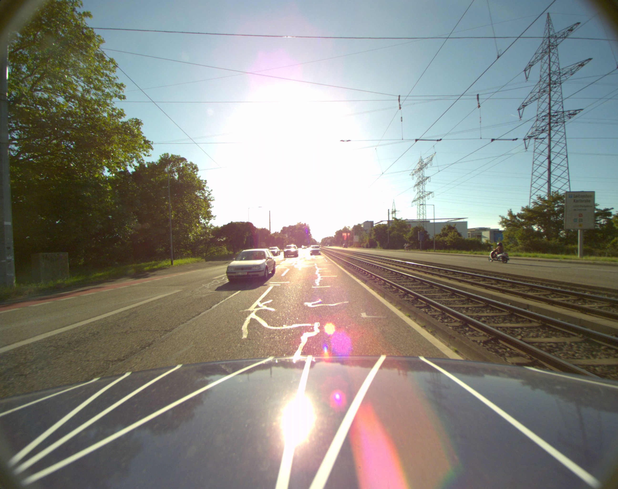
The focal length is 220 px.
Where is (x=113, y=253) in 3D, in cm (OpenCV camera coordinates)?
(-1812, 57, 2003)

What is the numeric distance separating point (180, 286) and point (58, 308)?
3708 millimetres

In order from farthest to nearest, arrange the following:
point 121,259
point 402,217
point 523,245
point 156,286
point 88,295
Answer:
point 402,217 → point 523,245 → point 121,259 → point 156,286 → point 88,295

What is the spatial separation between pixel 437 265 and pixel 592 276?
6.43 meters

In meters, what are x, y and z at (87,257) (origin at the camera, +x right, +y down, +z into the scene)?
(-18.57, 0.91, 18.12)

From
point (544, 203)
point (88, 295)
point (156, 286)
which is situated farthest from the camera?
point (544, 203)

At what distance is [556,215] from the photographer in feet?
94.7

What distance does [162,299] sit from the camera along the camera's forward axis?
7.38 meters

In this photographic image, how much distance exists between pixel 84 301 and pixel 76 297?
1.26 metres

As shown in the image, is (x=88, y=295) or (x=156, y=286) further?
(x=156, y=286)

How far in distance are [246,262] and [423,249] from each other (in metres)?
40.7

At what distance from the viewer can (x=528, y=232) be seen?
104 ft

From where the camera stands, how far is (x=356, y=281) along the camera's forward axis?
366 inches

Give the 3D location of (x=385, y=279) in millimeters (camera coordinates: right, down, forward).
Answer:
(3649, 1591, 10452)

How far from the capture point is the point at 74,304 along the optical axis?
23.9 ft

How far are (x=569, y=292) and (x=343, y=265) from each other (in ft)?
37.3

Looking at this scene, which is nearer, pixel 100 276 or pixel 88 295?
pixel 88 295

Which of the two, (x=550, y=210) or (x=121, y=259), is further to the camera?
(x=550, y=210)

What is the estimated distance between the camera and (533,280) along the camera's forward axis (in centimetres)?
835

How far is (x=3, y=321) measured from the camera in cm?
558

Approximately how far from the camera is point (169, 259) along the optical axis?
2193 centimetres

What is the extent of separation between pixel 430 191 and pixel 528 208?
42313 mm

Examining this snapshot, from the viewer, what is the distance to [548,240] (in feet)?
101
